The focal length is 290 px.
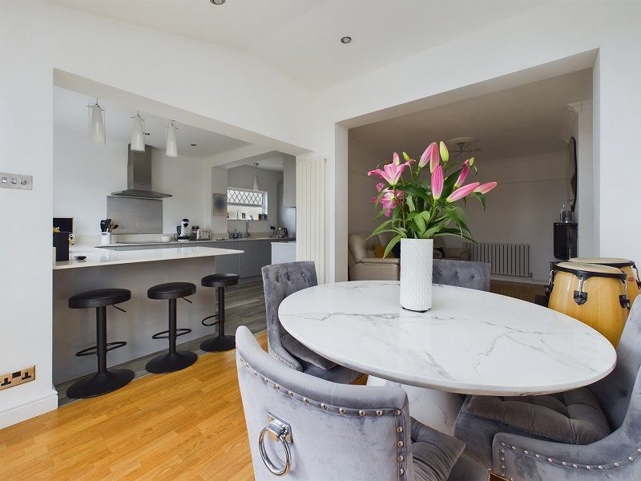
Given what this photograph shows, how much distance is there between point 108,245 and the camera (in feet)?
14.5

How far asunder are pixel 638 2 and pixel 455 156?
3848mm

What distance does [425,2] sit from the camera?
6.79ft

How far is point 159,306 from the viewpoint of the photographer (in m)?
2.68

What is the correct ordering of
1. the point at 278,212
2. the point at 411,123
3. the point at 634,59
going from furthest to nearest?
1. the point at 278,212
2. the point at 411,123
3. the point at 634,59

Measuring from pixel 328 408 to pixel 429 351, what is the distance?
1.60 ft

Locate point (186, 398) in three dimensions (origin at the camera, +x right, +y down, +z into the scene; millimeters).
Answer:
(-895, 1056, 1924)

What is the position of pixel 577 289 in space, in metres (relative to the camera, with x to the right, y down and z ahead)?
(1.19, 0.22, 1.34)

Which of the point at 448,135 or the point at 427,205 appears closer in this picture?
the point at 427,205

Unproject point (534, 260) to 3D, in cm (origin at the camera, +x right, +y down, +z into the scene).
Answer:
(437, 40, 588)

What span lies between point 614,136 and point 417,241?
1.85 meters

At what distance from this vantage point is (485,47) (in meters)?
2.36

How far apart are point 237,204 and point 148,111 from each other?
4439mm

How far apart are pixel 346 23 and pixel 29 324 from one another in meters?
3.01

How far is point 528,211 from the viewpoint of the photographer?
19.6 feet

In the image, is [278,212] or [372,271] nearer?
[372,271]

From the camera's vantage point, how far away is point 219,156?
18.9 ft

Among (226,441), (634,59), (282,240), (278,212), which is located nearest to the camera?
(226,441)

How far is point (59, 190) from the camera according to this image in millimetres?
4266

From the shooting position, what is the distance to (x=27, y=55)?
1.66 meters

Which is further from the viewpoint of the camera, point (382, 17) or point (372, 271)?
point (372, 271)

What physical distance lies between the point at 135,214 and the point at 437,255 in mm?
5259

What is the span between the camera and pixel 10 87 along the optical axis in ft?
5.28
